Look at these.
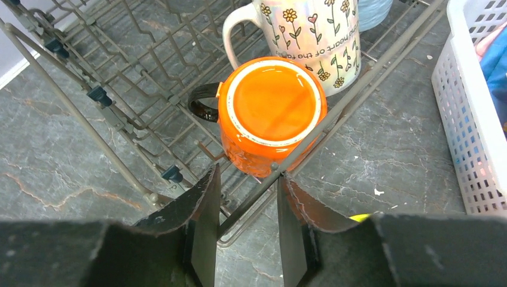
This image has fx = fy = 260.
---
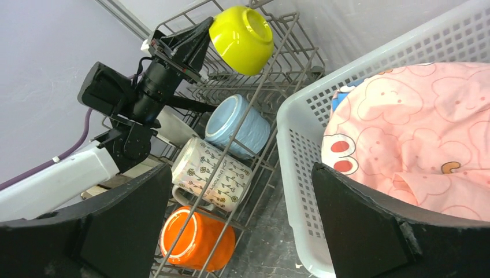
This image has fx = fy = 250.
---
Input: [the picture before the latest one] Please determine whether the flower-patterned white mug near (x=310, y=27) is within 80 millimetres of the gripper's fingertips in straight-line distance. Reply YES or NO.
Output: NO
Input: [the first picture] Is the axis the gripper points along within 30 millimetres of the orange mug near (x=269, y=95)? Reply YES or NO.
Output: YES
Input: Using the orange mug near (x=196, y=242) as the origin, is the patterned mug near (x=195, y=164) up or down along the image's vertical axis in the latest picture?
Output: up
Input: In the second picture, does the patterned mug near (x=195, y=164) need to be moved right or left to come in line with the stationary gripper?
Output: right
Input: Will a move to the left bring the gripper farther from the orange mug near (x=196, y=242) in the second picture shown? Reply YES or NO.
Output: NO
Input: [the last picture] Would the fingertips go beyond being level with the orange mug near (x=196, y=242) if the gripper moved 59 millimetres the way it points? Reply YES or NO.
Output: YES
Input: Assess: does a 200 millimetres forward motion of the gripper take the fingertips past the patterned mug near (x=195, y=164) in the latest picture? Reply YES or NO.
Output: YES
